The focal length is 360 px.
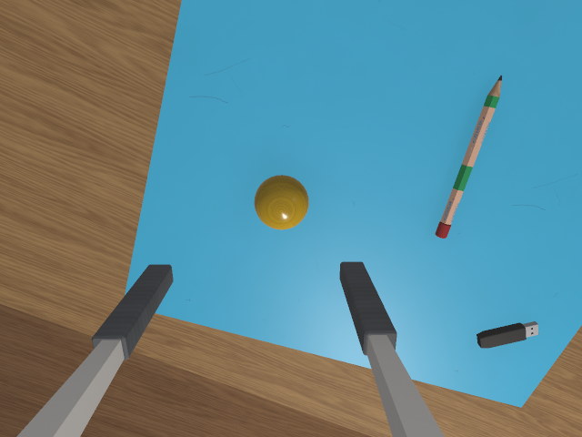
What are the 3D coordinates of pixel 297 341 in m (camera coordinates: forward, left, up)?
(0.329, -0.006, -0.114)

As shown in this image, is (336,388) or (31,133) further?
(336,388)

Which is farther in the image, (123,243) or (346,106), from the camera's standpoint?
(123,243)

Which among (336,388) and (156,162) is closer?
(156,162)

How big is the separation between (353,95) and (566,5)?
14.9 centimetres

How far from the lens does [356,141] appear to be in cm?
26.5

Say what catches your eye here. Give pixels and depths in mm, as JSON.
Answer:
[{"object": "USB stick", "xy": [506, 334], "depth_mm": 318}, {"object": "pencil", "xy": [469, 159], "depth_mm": 262}, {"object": "ball", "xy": [281, 202], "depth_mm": 240}]

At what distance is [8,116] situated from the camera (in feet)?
0.843

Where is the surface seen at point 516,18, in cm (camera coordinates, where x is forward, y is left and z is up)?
(23.8, -15.0, 13.3)

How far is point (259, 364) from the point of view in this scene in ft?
1.111

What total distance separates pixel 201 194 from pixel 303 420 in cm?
137.1

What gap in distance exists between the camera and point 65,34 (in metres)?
0.239

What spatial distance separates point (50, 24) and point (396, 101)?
241 mm

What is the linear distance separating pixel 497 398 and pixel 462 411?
3.7cm

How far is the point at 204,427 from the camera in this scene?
4.565 ft

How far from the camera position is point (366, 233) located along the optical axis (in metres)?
0.291

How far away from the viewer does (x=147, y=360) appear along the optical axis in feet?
4.177

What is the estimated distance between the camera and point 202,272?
30.2 centimetres
